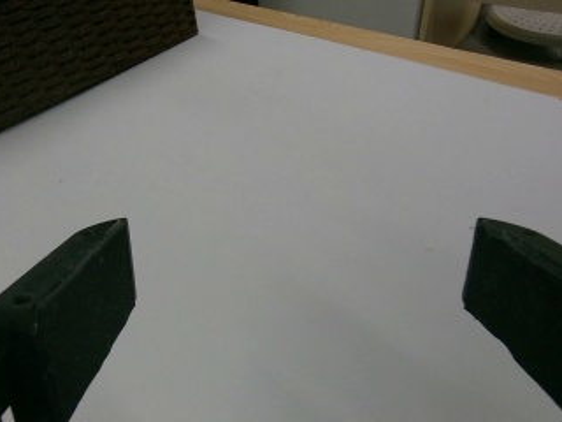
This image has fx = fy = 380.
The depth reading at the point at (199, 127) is 358 mm.
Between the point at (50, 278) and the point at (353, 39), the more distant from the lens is the point at (353, 39).
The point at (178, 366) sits 200 mm from the camera.
